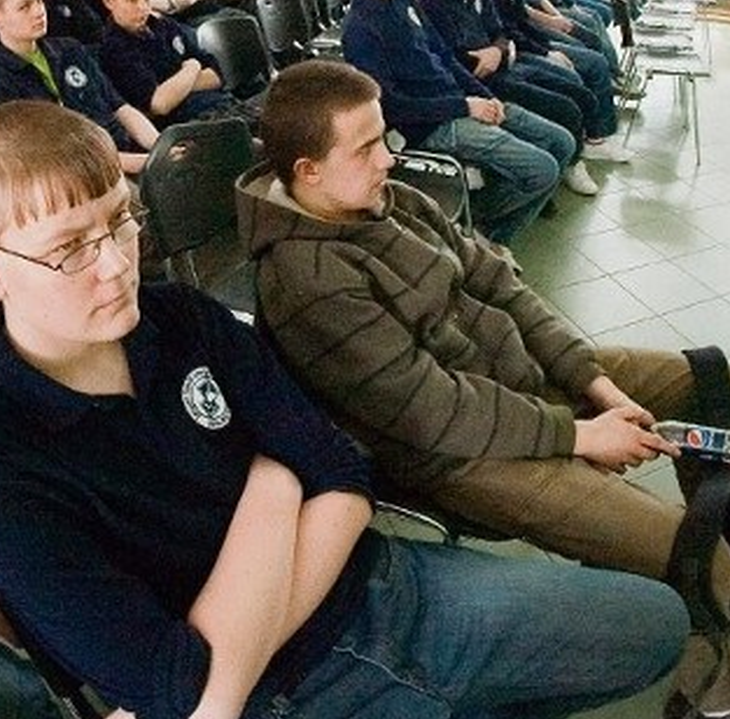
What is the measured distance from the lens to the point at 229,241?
243 centimetres

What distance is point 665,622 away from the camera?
4.71 feet

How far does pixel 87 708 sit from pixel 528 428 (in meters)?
0.80

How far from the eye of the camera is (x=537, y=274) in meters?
3.49

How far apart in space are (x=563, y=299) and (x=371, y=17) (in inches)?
50.4

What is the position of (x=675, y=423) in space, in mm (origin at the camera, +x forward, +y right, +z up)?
(1649, 576, -113)

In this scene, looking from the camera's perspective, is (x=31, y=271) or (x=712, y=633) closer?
(x=31, y=271)

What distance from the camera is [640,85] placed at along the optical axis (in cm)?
562

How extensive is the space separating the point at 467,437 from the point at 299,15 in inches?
129

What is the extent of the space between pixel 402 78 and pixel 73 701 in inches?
98.3

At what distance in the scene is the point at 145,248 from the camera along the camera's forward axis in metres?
2.30

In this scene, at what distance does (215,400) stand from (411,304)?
0.51 m

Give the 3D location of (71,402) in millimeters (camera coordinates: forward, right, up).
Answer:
(1139, -360, -47)

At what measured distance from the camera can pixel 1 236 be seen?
1.11m

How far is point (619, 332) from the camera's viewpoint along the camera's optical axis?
122 inches

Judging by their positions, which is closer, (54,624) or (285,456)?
(54,624)

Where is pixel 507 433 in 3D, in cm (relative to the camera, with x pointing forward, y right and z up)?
(160, 25, -12)

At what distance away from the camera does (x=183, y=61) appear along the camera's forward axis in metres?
3.45

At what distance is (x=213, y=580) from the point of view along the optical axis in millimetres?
1184

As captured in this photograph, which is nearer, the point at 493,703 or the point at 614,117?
the point at 493,703

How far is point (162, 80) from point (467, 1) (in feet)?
4.81

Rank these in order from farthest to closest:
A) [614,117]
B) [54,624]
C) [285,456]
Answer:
[614,117] > [285,456] > [54,624]

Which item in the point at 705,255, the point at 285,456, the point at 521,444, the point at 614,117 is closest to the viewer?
the point at 285,456
